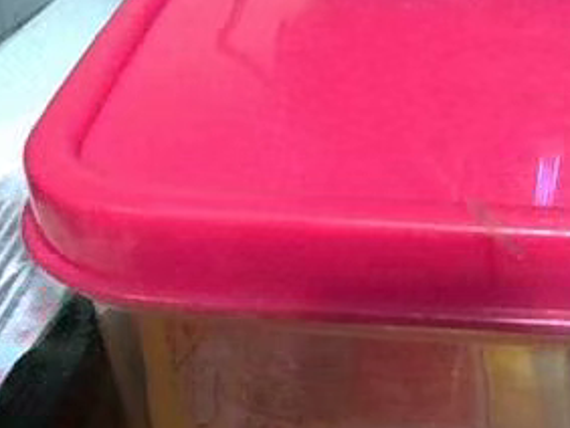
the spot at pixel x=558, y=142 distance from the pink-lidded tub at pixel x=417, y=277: 0.019 m.
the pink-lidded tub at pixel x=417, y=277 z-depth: 0.054 m.
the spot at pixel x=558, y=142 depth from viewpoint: 0.065 m.
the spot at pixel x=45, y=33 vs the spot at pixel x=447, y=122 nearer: The spot at pixel x=447, y=122.
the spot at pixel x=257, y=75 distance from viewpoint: 0.076 m.
